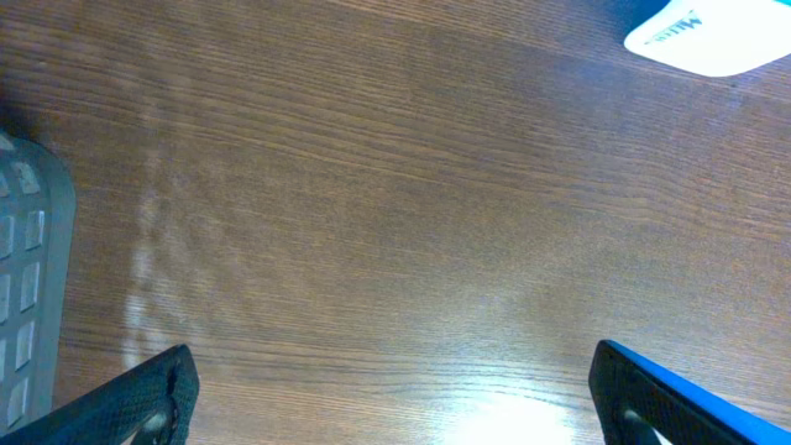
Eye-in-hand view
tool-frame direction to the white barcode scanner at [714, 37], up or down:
up
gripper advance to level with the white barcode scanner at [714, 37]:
8 inches
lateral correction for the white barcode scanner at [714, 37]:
right
